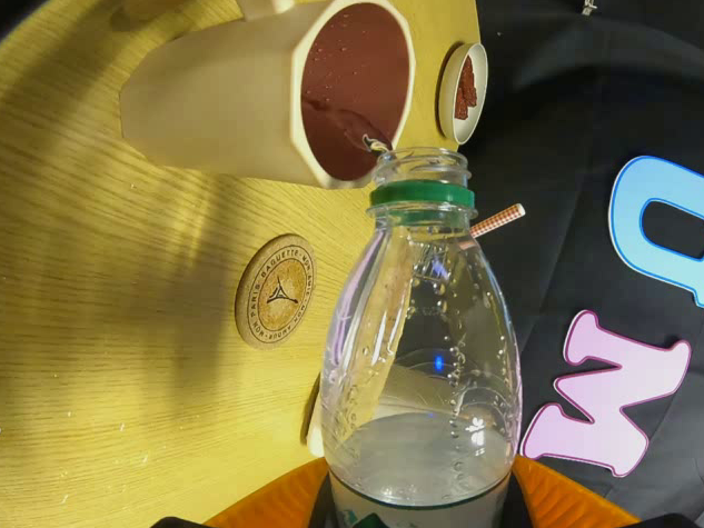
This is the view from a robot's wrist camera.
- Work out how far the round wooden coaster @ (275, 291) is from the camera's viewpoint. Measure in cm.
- Depth: 29.2 centimeters.
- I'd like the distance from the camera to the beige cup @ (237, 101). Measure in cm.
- About 9.4 centimeters from the camera.
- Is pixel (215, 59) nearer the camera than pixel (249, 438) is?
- yes
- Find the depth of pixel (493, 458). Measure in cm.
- 8.3 centimeters, roughly.
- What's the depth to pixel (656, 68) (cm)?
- I'd estimate 55.2 centimeters.
